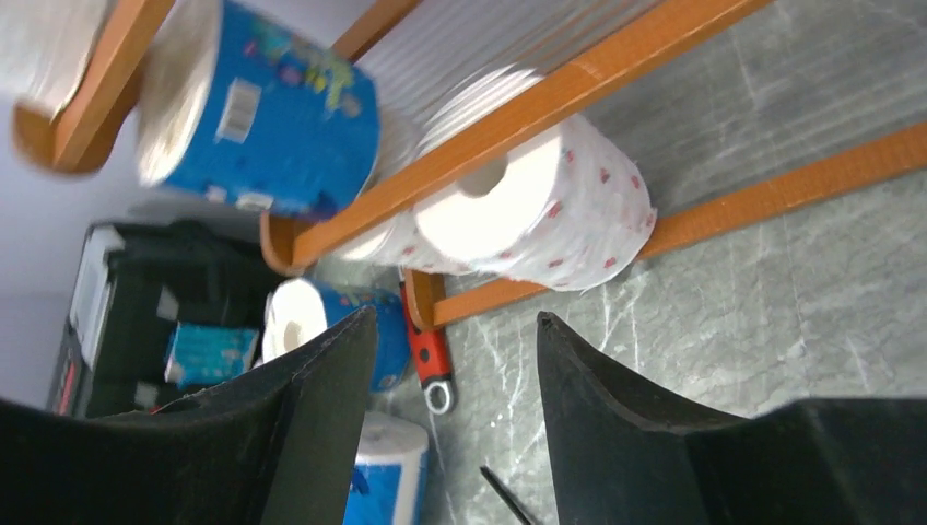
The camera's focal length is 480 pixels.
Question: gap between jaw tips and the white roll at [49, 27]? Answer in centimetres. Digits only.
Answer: 20.9

